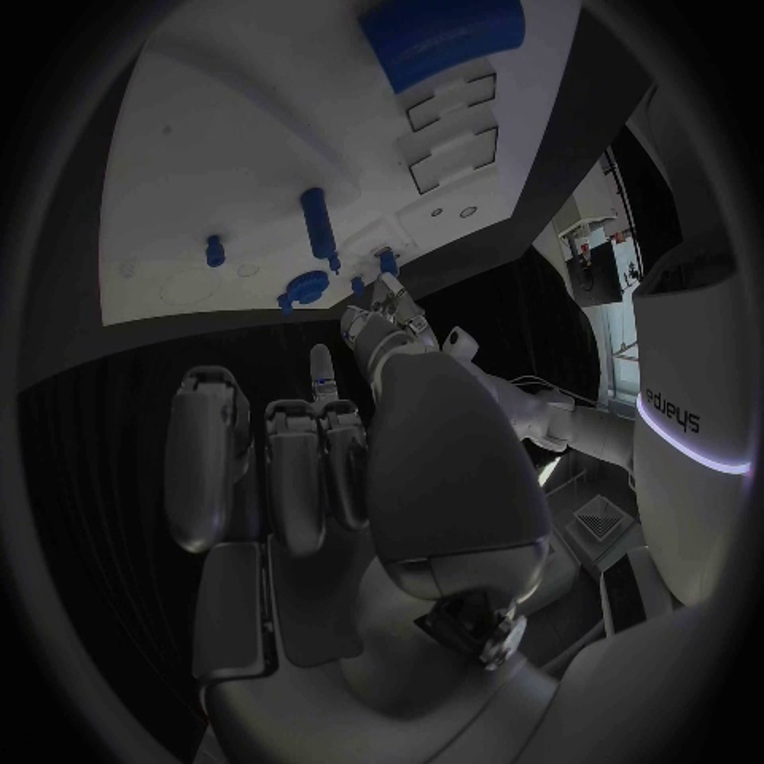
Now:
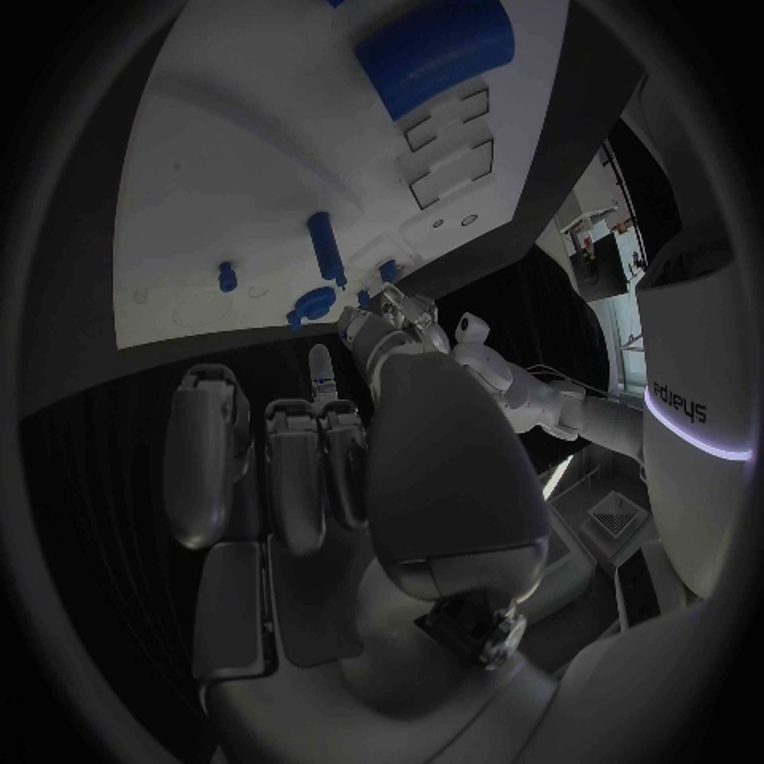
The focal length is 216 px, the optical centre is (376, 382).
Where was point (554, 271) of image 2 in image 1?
[550, 274]
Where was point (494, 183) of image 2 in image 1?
[495, 175]
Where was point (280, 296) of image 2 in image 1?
[271, 277]
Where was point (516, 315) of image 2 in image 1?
[510, 315]
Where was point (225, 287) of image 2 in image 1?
[212, 262]
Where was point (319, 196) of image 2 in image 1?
[314, 171]
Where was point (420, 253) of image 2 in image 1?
[417, 243]
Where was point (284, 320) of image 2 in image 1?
[274, 303]
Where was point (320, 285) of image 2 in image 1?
[313, 268]
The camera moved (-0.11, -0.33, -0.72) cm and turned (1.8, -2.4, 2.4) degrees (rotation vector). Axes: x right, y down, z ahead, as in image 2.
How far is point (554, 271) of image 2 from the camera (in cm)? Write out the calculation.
Same point in image 1: (550, 274)
Lens distortion: too large to triangulate
Depth: about 117.9 cm
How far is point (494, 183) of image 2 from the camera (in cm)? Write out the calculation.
Same point in image 1: (495, 175)
Lens distortion: too large to triangulate
Depth: about 18.3 cm
